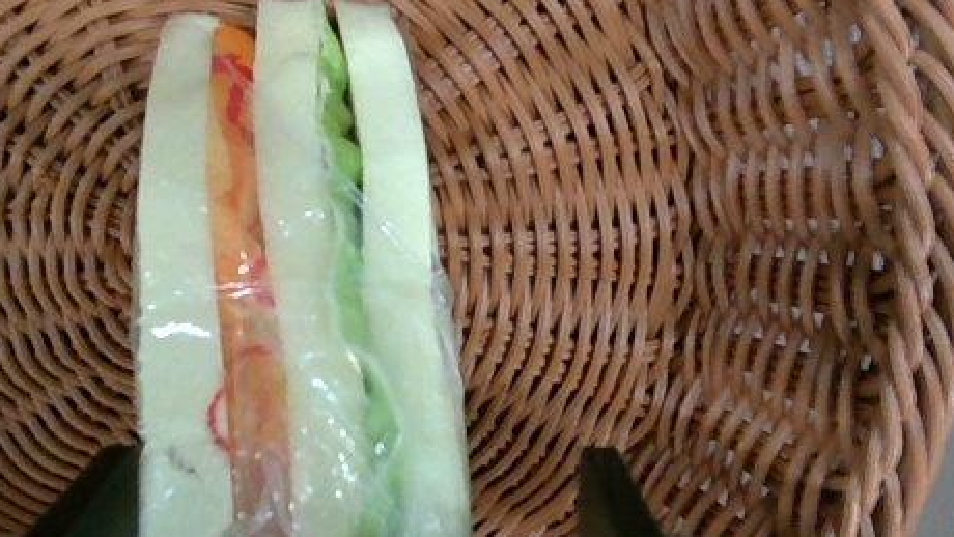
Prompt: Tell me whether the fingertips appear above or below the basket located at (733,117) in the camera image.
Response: below

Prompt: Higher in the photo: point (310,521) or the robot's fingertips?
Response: the robot's fingertips

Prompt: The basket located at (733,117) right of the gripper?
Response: yes

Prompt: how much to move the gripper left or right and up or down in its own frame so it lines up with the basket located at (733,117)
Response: right: 7.6 centimetres, then up: 7.0 centimetres

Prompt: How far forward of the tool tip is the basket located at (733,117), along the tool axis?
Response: 1.6 centimetres

